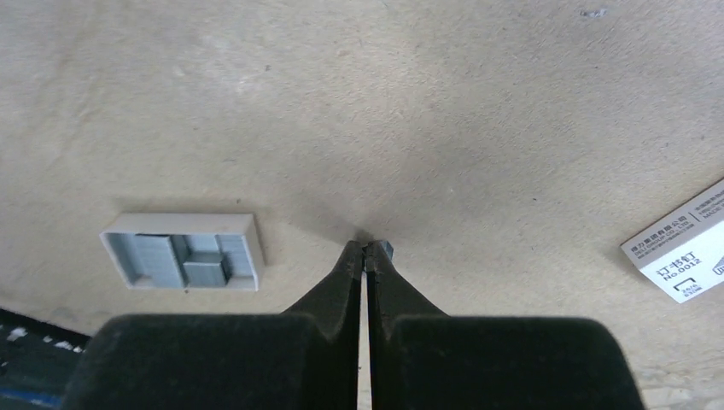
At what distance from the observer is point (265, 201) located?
0.14m

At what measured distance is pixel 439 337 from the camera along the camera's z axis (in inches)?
1.30

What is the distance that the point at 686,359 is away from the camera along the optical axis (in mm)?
193

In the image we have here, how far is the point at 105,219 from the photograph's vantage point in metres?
0.15

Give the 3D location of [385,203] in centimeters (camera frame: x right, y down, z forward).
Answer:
(0.6, -0.3, 14.2)

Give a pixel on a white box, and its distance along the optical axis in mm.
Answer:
[683,252], 132 mm

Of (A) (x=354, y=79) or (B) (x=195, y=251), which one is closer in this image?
(A) (x=354, y=79)

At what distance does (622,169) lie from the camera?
0.13 m

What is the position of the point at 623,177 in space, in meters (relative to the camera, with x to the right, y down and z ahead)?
(0.092, -0.012, 0.133)

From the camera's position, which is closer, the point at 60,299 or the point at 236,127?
the point at 236,127

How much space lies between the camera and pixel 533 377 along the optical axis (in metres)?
0.03

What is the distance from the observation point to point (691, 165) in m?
0.13

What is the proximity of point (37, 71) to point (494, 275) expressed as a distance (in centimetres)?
18.1

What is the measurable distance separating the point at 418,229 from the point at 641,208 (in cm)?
8.5

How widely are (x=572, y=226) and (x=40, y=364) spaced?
0.916 ft

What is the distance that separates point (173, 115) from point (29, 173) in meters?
0.07

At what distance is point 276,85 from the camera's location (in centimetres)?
11.7

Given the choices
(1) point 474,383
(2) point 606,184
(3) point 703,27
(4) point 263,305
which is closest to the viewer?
(1) point 474,383
